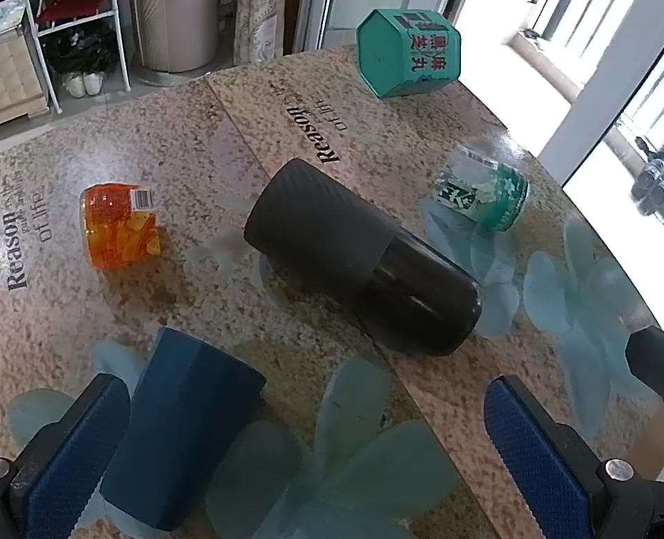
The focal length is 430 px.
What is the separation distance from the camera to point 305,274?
0.30 meters

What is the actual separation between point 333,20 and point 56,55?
1140mm

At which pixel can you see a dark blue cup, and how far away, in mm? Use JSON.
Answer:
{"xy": [177, 434], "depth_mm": 213}

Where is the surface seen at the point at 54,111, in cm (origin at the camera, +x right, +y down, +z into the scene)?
(-108.4, -61.4, 132.7)

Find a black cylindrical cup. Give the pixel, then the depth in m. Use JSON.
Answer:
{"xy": [364, 258], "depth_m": 0.283}

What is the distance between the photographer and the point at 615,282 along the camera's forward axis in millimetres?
415

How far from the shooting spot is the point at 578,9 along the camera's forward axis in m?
1.86

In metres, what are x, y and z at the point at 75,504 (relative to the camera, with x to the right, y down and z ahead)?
(-0.059, 0.056, 0.075)

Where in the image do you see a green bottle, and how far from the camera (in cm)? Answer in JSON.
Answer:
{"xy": [482, 199], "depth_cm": 36.5}

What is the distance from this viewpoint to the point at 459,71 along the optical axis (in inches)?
17.65

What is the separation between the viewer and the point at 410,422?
0.30m

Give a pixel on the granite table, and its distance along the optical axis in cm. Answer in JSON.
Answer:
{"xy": [212, 143], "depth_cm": 39.8}

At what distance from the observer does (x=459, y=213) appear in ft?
1.35

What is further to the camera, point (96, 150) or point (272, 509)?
point (96, 150)

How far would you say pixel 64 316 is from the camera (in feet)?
0.95

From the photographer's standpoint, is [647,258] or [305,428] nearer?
[305,428]

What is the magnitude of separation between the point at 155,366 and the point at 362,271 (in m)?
0.14

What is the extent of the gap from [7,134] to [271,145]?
59.30 inches

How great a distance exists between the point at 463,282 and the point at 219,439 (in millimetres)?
195

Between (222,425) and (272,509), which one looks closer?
(222,425)

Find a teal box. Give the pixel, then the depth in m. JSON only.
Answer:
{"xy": [409, 53], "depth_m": 0.410}

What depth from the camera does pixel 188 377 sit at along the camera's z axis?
222mm

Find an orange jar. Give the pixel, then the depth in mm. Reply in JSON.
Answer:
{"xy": [118, 226], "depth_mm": 275}
